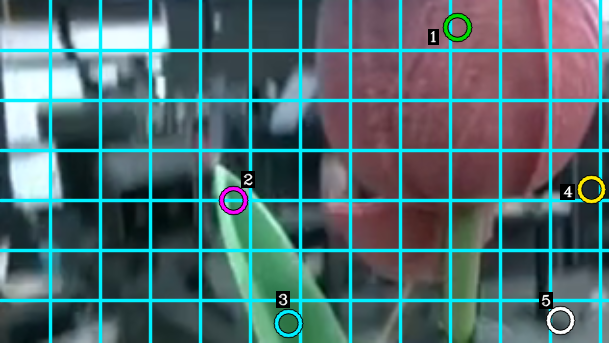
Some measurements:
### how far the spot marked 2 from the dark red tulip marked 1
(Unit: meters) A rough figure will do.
0.06 metres

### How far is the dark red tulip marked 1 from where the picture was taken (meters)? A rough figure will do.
0.09 metres

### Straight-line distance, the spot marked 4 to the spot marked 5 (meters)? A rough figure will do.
1.09 metres

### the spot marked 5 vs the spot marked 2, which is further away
the spot marked 5

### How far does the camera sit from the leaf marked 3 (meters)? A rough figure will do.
0.13 metres

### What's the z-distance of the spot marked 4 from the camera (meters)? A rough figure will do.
5.25 metres

